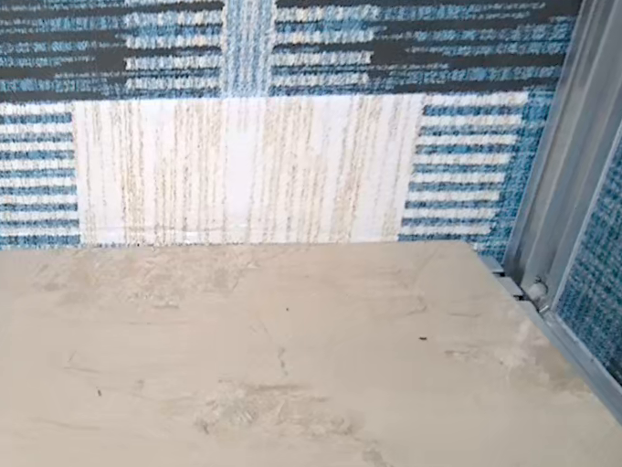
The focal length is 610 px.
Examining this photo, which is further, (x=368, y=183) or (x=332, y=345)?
(x=368, y=183)

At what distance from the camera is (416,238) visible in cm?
53.8

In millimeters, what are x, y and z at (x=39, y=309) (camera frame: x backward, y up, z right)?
(-386, -47, -182)

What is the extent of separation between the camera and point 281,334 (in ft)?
1.32

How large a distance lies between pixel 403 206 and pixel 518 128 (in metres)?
0.09

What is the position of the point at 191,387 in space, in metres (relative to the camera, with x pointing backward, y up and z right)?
(-0.346, -0.083, -0.068)

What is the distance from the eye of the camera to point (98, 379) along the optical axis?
339mm

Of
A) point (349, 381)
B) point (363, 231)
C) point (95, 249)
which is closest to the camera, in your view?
point (349, 381)

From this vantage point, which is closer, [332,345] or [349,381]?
[349,381]

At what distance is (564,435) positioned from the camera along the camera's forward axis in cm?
36.4

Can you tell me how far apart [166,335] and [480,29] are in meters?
0.29

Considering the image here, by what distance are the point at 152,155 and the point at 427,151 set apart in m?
0.20

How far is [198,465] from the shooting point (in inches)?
11.77

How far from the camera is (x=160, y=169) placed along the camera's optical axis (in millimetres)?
471

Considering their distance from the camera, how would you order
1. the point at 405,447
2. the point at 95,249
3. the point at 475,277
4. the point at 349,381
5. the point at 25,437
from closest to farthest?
1. the point at 25,437
2. the point at 405,447
3. the point at 349,381
4. the point at 95,249
5. the point at 475,277

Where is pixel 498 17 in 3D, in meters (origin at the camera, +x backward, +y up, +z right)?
(-0.480, 0.132, 0.113)

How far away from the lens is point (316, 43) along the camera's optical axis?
1.508ft

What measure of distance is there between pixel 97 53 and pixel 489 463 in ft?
1.11

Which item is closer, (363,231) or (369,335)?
(369,335)

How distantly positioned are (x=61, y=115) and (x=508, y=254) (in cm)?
36.2

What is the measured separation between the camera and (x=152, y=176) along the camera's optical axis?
1.546 feet

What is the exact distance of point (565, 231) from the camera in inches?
20.73

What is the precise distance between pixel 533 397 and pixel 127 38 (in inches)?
12.86
